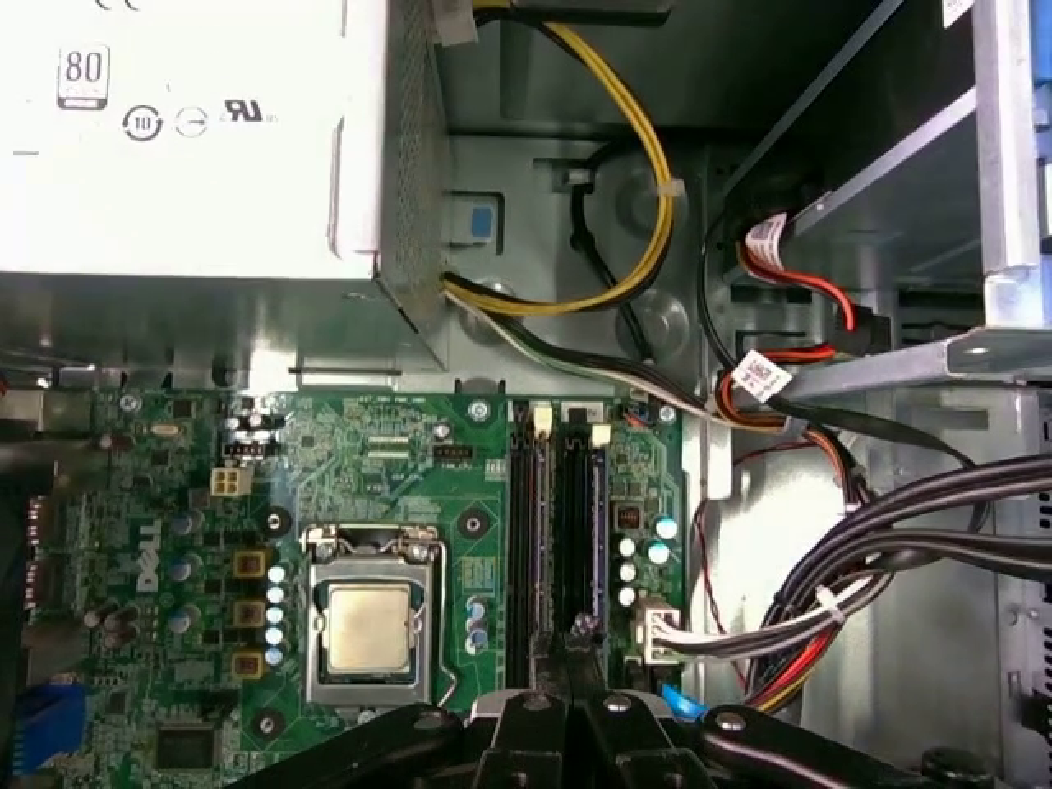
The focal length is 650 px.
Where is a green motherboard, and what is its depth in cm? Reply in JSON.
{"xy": [184, 558], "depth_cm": 24.0}
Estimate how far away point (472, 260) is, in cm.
26.6
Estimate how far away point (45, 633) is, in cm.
23.0
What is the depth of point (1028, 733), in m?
0.27
